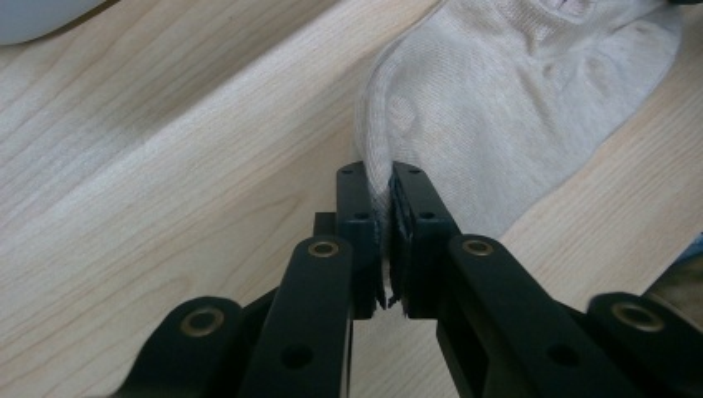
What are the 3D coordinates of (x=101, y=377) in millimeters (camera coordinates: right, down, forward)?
(-82, 60, 118)

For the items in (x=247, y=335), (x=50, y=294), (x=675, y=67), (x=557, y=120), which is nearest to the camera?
(x=247, y=335)

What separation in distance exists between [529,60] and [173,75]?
0.136 metres

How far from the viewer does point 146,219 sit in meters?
0.124

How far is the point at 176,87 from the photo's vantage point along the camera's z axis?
12.8cm

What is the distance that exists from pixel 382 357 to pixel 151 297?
0.278 feet

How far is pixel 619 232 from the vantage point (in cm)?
15.5

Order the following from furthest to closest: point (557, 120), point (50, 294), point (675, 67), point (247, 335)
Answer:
1. point (675, 67)
2. point (557, 120)
3. point (50, 294)
4. point (247, 335)

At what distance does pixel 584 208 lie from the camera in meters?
0.153

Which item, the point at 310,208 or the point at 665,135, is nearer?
the point at 310,208

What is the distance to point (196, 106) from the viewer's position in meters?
0.129

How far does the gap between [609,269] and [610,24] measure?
0.341 ft

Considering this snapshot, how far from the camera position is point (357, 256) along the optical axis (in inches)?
3.28

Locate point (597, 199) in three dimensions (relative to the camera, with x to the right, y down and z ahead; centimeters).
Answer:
(10.7, 0.1, 15.4)

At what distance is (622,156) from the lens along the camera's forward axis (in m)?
0.158

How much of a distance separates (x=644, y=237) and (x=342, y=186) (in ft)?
0.478

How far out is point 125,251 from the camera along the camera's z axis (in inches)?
4.80

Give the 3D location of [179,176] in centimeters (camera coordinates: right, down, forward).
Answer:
(-6.0, -0.8, 12.6)

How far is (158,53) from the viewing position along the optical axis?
0.419 feet

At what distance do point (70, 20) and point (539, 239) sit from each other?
0.190 meters

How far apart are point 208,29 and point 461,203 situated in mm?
113

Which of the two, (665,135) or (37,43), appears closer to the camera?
(37,43)

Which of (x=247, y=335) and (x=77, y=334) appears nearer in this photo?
(x=247, y=335)
